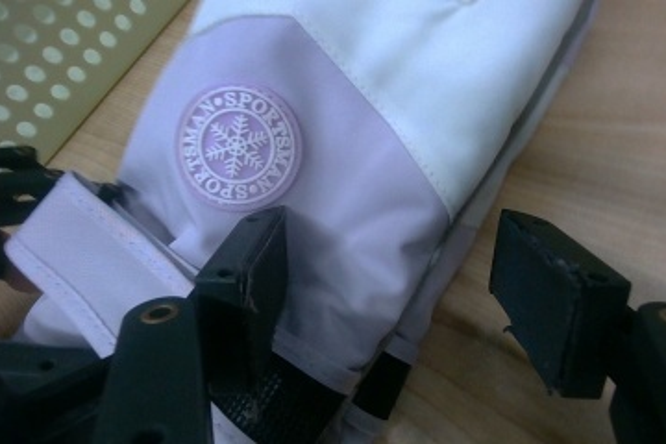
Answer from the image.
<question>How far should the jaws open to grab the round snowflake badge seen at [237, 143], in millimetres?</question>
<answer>31 millimetres.</answer>
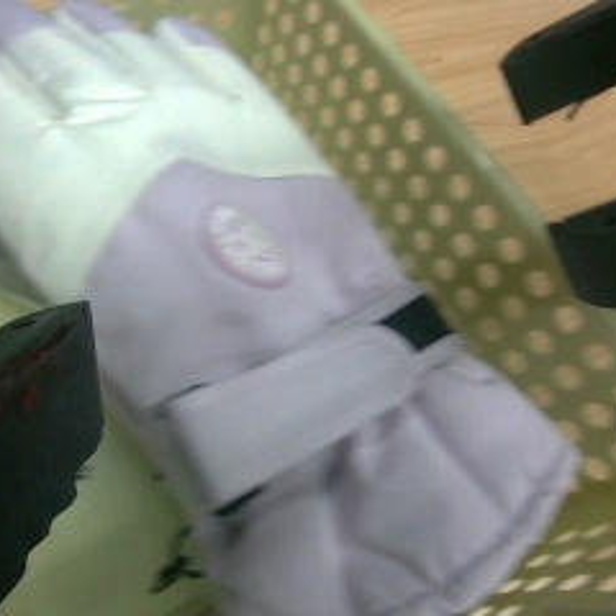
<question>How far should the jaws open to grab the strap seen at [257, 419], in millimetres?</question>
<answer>25 millimetres.</answer>
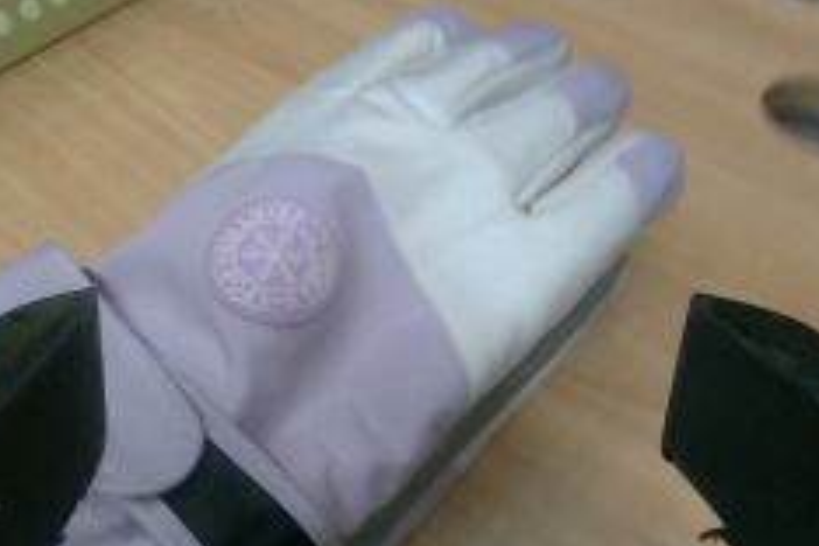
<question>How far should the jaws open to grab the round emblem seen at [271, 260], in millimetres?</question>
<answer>28 millimetres.</answer>
